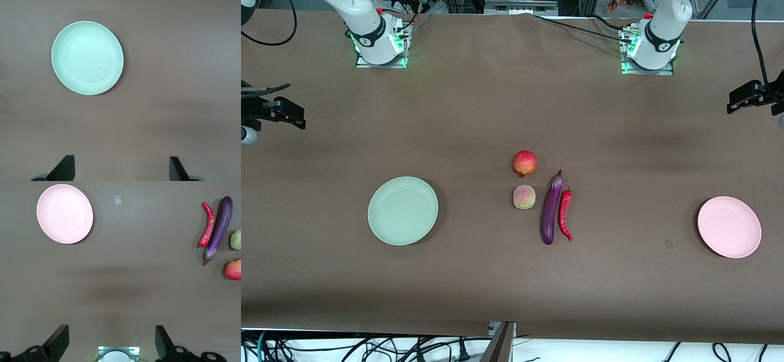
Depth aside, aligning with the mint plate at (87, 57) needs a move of 13.7 centimeters to the left and 15.7 centimeters up.
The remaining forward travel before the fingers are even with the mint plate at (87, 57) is 38.5 centimeters.
